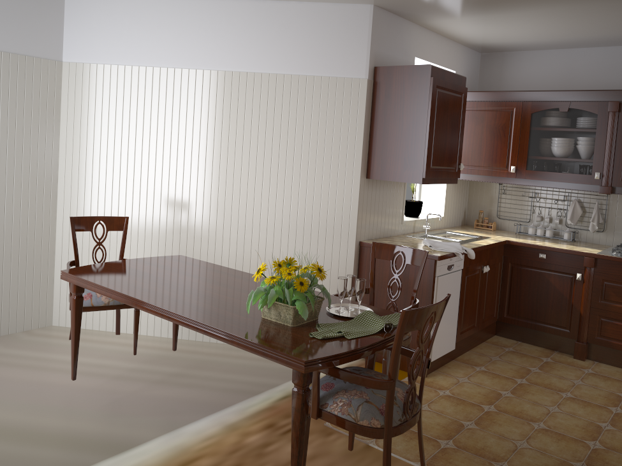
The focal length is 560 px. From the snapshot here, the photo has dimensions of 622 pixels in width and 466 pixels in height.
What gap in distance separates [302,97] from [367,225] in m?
1.02

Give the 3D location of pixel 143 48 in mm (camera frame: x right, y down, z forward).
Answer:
(-1198, -1318, 3940)

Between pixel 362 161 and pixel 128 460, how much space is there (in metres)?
2.29

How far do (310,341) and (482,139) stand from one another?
3.32 meters

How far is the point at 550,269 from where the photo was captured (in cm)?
440

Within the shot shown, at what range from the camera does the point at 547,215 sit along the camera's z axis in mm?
4901

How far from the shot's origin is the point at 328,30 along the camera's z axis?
3774 millimetres

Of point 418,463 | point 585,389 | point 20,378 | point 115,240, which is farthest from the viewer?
point 115,240

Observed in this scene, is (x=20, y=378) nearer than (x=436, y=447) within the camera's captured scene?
No

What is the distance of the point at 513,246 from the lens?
457cm

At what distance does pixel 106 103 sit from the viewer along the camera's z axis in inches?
158

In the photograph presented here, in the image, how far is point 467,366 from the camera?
400 centimetres

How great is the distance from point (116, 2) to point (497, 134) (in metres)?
3.16

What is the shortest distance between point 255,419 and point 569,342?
8.62ft

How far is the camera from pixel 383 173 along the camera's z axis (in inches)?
151

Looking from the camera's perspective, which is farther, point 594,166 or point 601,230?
point 601,230

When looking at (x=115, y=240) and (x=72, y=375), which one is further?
(x=115, y=240)

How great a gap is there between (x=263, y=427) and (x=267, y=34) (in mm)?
2515

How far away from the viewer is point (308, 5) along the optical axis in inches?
148

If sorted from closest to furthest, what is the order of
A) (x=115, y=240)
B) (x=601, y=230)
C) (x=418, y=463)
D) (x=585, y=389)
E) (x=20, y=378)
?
(x=418, y=463) → (x=20, y=378) → (x=585, y=389) → (x=115, y=240) → (x=601, y=230)

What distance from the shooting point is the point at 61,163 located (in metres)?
4.12

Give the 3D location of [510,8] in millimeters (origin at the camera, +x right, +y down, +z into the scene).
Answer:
(1309, -1469, 3577)

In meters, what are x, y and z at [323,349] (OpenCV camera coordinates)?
(0.04, 0.40, 1.97)
